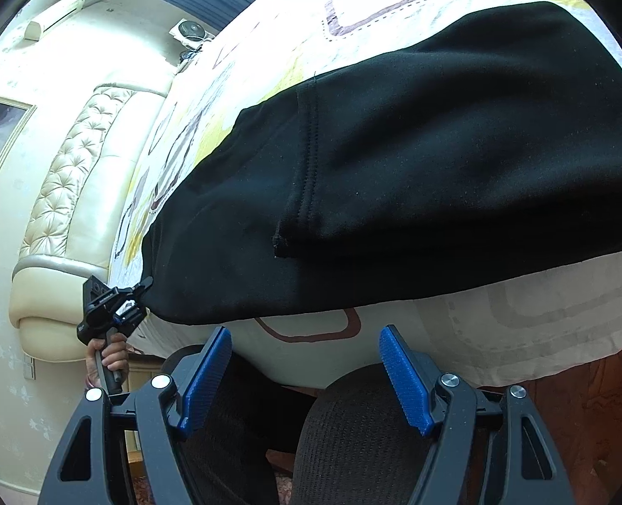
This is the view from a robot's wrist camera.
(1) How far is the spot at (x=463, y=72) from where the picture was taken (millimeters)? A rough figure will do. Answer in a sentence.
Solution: The depth of the spot at (x=463, y=72) is 89 millimeters.
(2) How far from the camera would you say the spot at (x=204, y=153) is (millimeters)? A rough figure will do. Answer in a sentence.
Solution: Looking through the camera, the spot at (x=204, y=153) is about 347 millimeters away.
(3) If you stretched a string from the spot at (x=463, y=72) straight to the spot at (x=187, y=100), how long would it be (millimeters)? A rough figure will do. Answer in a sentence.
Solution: A straight line from the spot at (x=463, y=72) to the spot at (x=187, y=100) would be 886 millimeters long.
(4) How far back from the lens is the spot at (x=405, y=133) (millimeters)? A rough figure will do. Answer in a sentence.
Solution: The z-distance from the camera to the spot at (x=405, y=133) is 114 millimeters.
